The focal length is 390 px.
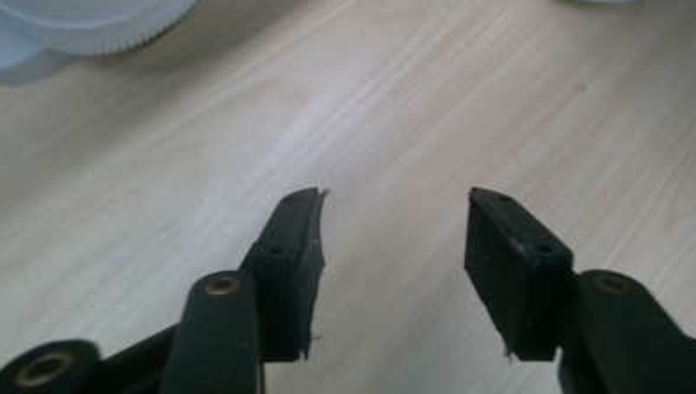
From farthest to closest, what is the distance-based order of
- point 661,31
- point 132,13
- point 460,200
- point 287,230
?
point 661,31 → point 460,200 → point 132,13 → point 287,230

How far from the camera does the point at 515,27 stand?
20.7 centimetres

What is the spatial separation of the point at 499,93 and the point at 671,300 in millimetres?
131

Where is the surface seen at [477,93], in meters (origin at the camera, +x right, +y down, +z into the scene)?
(0.067, -0.053, 0.195)

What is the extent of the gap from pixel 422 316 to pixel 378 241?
3.8 cm

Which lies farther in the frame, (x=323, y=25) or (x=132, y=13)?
(x=323, y=25)

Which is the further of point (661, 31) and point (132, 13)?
point (661, 31)

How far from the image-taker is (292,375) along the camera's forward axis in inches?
6.22

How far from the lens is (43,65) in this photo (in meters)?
0.168

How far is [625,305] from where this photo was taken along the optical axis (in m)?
0.062

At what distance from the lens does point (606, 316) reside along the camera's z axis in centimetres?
6.0

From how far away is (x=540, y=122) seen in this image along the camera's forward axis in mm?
196

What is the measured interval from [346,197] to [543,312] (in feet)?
0.366

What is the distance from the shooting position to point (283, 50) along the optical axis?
188 millimetres

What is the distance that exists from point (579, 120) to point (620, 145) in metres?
0.025

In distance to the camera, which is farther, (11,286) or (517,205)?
(11,286)

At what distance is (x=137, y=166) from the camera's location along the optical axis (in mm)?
168

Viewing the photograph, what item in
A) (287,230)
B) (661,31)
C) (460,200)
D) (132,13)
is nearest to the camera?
(287,230)

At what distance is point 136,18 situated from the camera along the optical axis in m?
0.150

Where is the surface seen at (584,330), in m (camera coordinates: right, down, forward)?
(0.040, 0.022, 0.064)

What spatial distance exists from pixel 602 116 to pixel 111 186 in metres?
0.242

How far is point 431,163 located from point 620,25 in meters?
0.147

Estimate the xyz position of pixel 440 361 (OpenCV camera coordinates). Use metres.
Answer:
(0.040, 0.070, 0.165)
